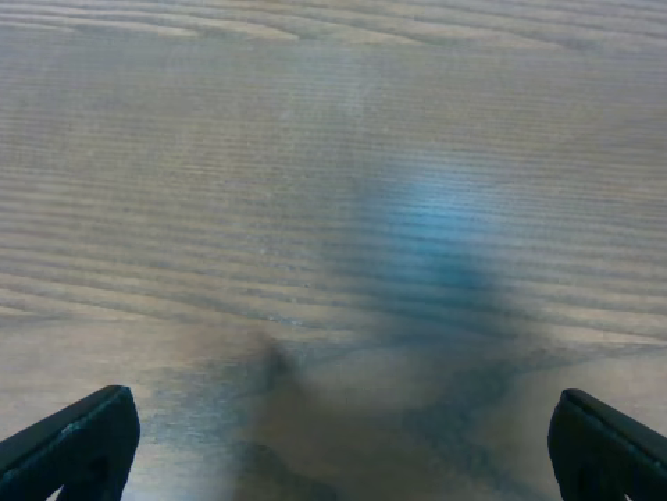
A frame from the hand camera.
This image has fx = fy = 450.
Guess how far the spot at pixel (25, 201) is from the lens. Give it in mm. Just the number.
220

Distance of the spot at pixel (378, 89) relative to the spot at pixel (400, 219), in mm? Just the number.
85

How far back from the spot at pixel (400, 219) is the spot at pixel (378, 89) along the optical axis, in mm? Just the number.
39

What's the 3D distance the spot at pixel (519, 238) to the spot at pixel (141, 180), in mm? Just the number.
184

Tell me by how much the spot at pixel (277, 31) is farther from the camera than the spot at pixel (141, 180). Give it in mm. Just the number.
51

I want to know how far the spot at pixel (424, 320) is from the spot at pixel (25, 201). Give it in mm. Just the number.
198

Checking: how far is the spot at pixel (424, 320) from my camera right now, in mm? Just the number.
188

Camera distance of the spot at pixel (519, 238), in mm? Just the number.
205

